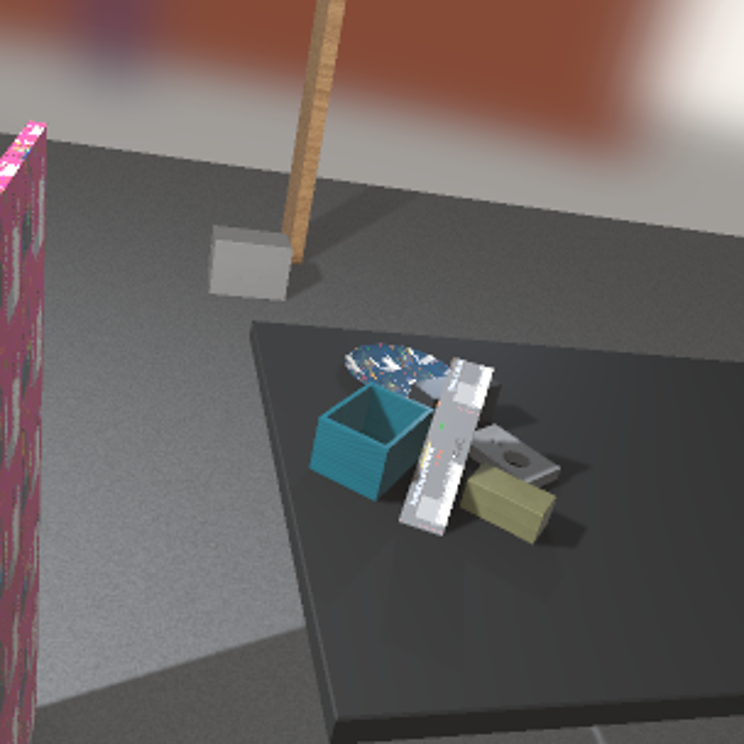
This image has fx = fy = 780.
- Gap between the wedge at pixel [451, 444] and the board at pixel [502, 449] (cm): 1.2 centimetres
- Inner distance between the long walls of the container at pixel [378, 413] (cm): 7.2 centimetres
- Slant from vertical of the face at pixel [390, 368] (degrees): 88°
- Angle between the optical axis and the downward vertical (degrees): 63°
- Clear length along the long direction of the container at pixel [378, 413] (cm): 10.2 centimetres
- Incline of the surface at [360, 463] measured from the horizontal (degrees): 90°
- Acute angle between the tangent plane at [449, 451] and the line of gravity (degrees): 51°
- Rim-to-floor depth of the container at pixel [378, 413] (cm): 6.0 centimetres
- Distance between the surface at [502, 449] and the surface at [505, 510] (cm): 13.3 centimetres
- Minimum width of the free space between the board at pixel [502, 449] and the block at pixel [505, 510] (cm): 3.2 centimetres
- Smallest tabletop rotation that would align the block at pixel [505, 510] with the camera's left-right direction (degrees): 31°
